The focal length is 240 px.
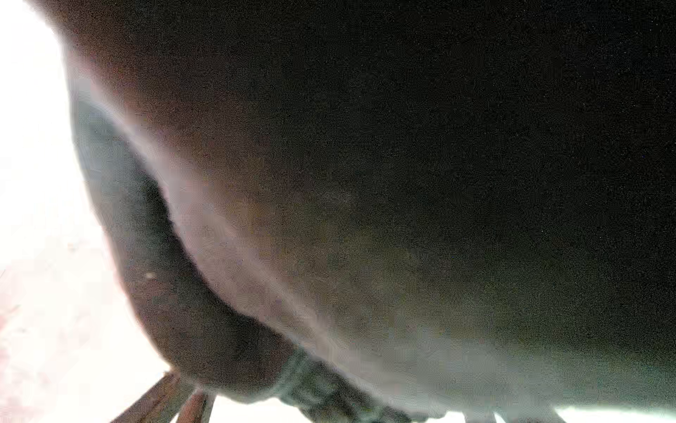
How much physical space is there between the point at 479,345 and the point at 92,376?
21.2 centimetres

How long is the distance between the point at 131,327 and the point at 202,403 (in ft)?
0.298

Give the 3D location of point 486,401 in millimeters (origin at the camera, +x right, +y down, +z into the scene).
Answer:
(30, 35, 47)

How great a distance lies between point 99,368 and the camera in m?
0.142

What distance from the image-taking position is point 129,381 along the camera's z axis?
5.46 inches

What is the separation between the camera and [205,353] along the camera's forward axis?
69 millimetres

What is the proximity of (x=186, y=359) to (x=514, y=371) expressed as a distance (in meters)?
0.081

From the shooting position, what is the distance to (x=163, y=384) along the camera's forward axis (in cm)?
6.9

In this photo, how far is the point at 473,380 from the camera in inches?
1.78

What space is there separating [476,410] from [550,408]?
1.3 centimetres

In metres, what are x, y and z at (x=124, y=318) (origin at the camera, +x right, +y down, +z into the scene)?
(-0.123, 0.059, 0.139)

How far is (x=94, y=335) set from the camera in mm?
142

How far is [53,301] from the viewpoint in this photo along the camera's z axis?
147mm

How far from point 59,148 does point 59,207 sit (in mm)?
33

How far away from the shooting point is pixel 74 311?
5.70 inches

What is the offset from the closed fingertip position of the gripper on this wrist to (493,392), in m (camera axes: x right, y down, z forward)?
(0.031, -0.018, -0.049)

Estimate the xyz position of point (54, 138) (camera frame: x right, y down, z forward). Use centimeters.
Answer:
(-17.2, -4.1, 14.6)

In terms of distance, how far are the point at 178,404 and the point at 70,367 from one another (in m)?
0.143
